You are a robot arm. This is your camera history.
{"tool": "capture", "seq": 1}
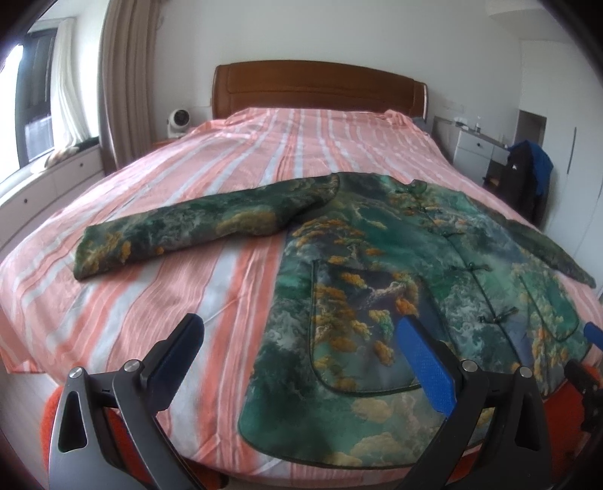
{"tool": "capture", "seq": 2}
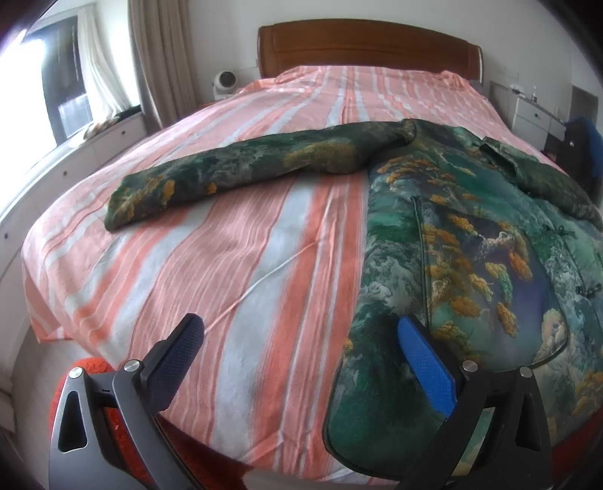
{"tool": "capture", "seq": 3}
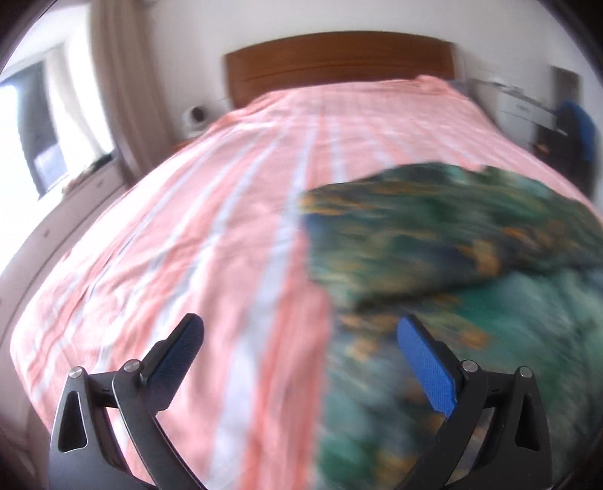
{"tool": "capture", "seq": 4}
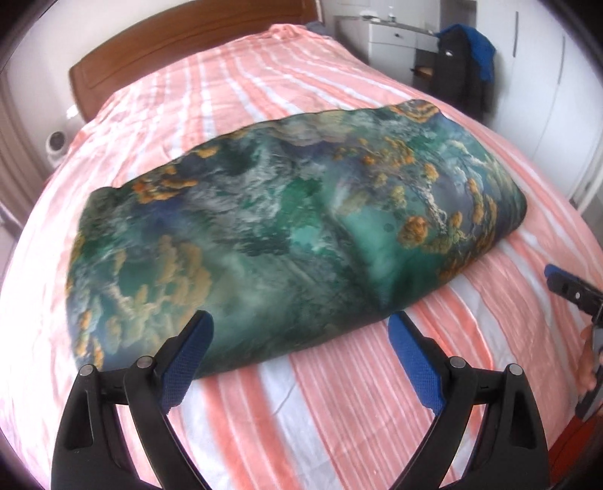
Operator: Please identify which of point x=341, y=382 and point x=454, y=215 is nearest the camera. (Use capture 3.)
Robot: Point x=341, y=382
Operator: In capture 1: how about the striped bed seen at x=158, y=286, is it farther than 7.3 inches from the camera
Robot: Yes
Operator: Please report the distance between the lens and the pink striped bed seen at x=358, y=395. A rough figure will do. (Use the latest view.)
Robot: Around 6 inches
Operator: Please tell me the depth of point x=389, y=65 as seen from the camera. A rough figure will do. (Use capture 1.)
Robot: Around 56 inches
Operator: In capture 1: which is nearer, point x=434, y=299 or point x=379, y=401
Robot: Point x=379, y=401
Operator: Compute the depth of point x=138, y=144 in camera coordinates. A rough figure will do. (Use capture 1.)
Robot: Around 64 inches
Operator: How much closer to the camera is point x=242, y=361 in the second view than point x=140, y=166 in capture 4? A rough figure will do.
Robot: 12 inches
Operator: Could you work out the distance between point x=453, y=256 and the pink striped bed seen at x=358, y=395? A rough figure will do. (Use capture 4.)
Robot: Around 6 inches
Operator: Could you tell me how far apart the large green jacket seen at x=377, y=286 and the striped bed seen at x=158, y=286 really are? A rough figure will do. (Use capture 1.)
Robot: Around 10 inches
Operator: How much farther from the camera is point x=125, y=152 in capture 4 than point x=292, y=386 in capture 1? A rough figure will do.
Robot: 15 inches
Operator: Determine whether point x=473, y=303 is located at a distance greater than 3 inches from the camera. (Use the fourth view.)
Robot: Yes
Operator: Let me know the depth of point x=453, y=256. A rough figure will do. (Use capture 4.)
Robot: Around 7 inches
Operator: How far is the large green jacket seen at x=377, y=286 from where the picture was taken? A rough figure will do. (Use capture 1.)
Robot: Around 9 inches
